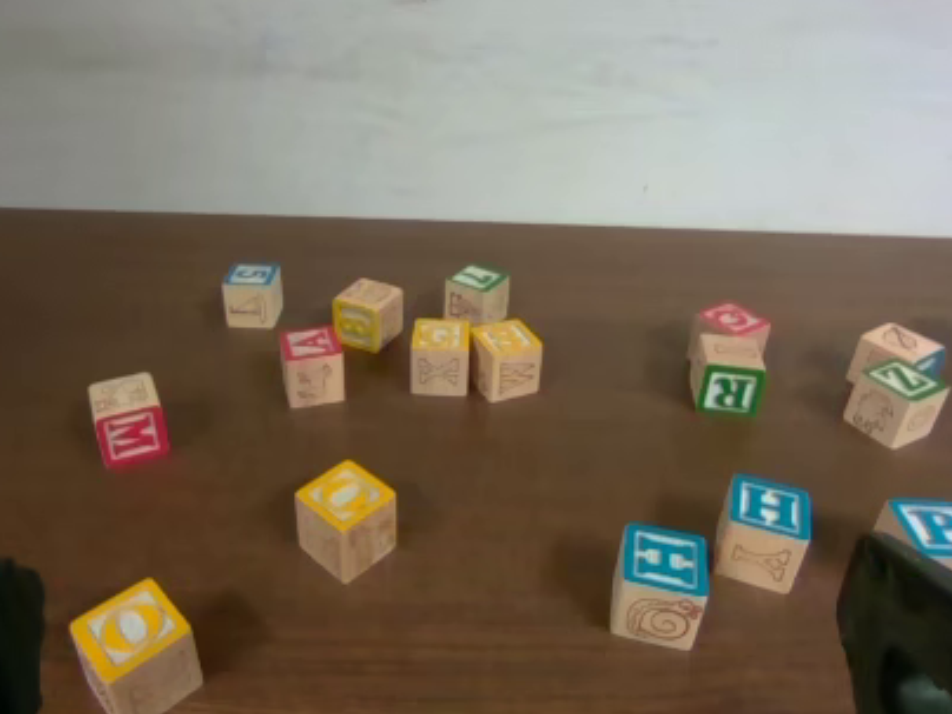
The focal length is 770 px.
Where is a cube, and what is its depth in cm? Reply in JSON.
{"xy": [660, 585], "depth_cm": 27.0}
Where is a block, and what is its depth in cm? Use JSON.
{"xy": [130, 637], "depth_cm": 24.8}
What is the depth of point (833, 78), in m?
0.552
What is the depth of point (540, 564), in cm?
31.7
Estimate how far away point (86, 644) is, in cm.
24.5
